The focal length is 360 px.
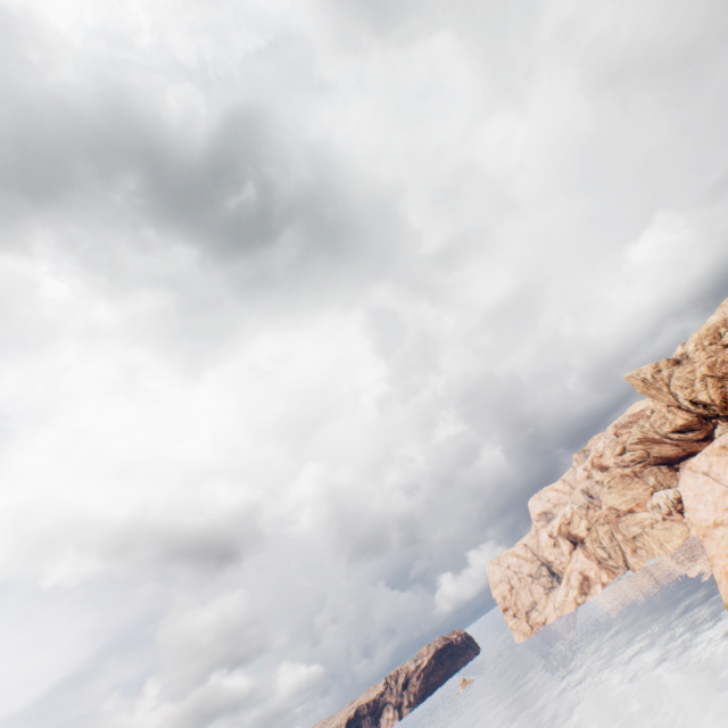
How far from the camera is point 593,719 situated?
180 feet

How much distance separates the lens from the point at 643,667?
194 ft

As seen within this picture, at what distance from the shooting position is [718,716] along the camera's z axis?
38.9 meters

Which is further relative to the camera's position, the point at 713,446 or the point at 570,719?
the point at 570,719

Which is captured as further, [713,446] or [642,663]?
[642,663]

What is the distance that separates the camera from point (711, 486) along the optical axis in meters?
39.6

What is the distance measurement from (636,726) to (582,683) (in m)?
27.3

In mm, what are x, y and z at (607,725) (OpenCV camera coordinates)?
(34165, 50571, 50969)

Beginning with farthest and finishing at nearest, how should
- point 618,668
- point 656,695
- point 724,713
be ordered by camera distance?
1. point 618,668
2. point 656,695
3. point 724,713

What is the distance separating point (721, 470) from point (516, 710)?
74.9 metres

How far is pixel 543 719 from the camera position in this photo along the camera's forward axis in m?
66.1

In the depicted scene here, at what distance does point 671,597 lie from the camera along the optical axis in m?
78.6

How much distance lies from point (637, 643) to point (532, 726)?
81.9 feet

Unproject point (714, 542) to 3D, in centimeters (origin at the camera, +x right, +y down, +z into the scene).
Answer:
(3727, 1891, 3866)

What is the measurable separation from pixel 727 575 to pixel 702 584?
54564 millimetres

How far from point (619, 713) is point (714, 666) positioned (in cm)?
1469

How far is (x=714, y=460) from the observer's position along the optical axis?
3966 centimetres

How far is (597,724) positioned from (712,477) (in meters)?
42.4

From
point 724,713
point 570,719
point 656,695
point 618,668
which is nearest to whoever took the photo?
point 724,713

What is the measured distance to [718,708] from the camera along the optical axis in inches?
1575

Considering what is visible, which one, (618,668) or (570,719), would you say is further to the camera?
(618,668)

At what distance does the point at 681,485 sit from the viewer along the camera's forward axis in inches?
1693

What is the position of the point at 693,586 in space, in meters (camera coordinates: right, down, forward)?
(69.15, 46.70, 76.44)
